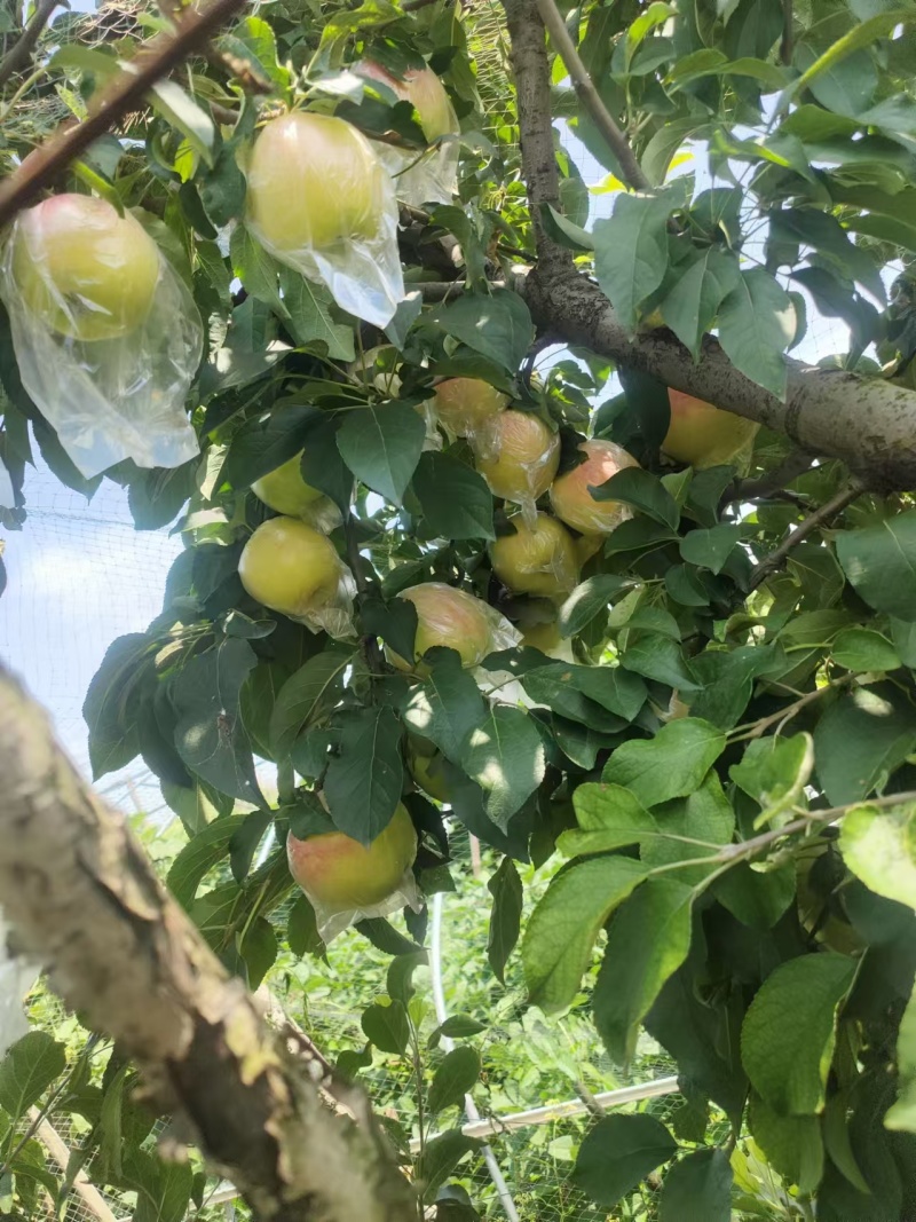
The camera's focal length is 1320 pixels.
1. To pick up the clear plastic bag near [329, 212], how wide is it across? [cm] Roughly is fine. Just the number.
8
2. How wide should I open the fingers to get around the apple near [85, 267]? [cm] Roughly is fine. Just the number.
8
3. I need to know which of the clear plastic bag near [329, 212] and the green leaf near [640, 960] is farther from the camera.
clear plastic bag
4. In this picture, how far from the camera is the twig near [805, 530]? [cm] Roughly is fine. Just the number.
84
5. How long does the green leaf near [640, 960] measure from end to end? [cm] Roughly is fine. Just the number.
8
